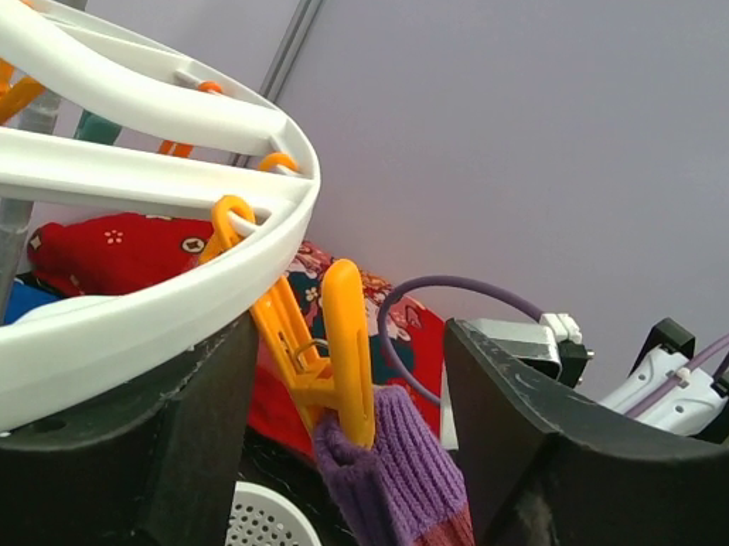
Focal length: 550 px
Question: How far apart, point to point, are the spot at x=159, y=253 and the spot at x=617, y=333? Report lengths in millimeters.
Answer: 724 mm

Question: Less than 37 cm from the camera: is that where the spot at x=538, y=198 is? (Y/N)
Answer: N

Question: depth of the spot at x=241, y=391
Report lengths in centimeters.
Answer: 12.9 cm

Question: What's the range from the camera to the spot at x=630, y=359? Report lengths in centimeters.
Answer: 90.4 cm

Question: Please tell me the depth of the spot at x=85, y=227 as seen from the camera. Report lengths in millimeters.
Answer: 760 mm

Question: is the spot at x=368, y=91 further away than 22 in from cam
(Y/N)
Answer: Y

